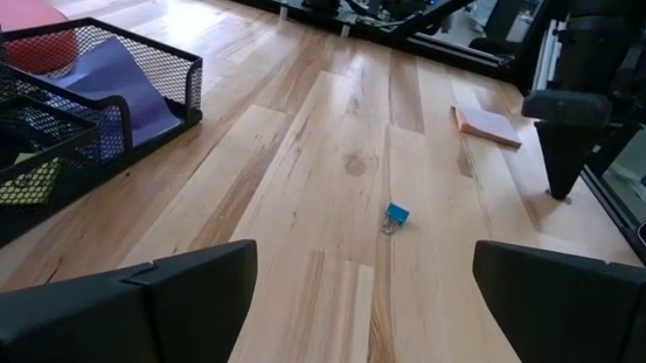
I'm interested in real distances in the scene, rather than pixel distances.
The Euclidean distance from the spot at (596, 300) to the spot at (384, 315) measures 15.3 cm.
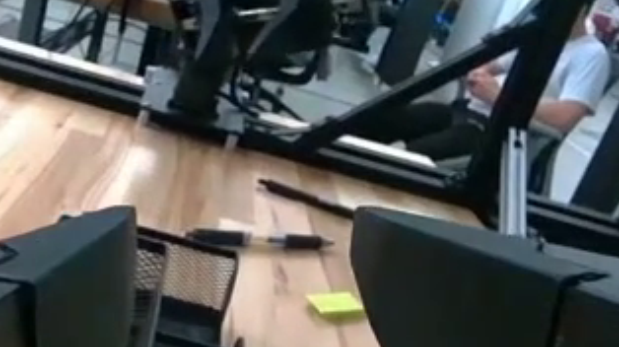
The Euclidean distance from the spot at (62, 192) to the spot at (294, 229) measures 21.9 cm.
